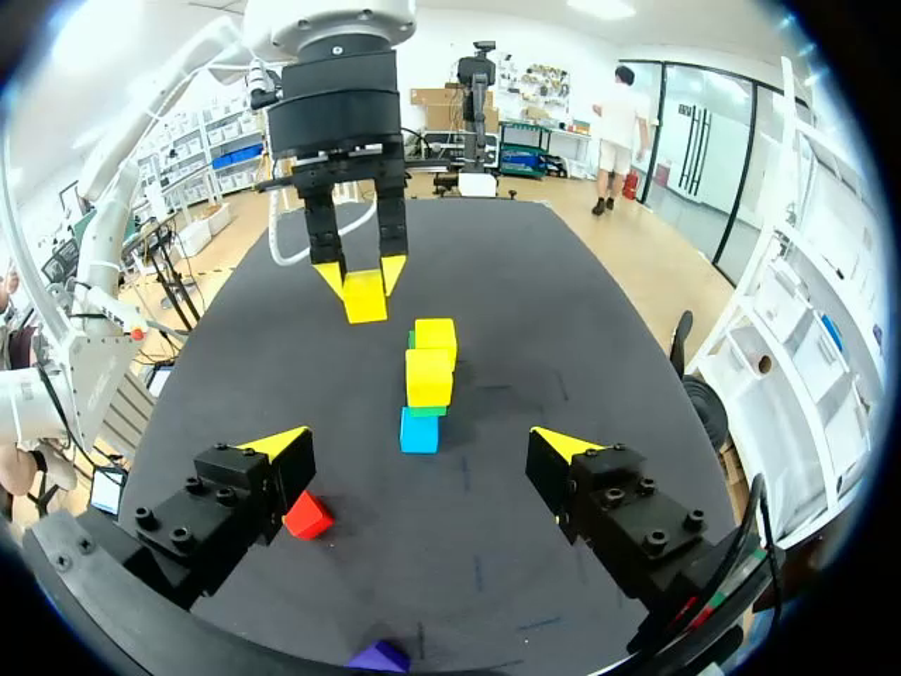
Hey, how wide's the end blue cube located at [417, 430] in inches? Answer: roughly 1.2 inches
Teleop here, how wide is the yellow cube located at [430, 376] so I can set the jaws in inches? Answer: 1.2 inches
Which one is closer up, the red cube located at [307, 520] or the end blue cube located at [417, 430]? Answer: I'd say the red cube.
